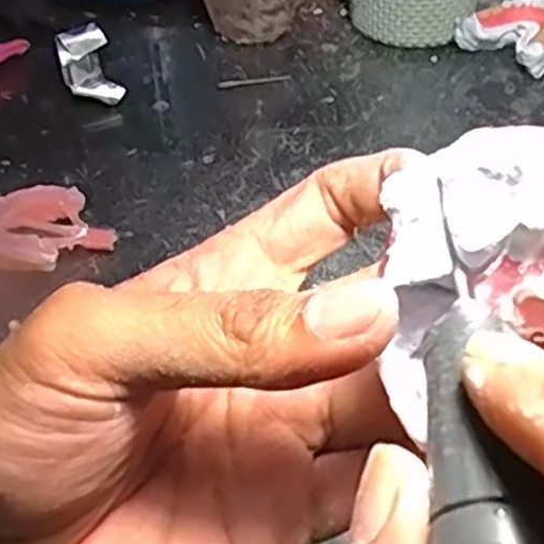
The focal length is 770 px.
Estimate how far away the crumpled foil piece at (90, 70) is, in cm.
50.6
